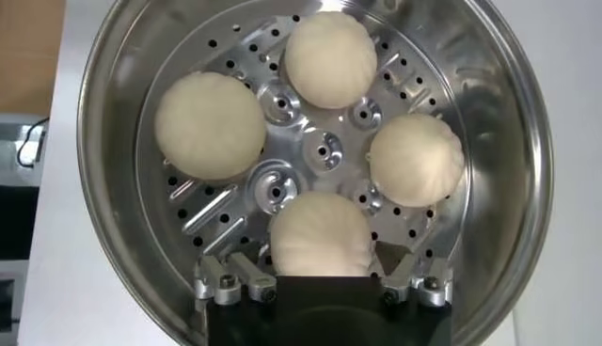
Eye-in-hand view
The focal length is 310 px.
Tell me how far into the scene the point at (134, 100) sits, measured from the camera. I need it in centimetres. Around 20 centimetres.
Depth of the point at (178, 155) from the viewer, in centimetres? Around 20 centimetres.
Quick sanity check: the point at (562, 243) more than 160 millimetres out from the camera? Yes.
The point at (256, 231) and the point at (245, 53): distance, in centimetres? Around 14 centimetres.
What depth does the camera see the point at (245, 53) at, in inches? Around 10 inches.
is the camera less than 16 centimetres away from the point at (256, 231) No.
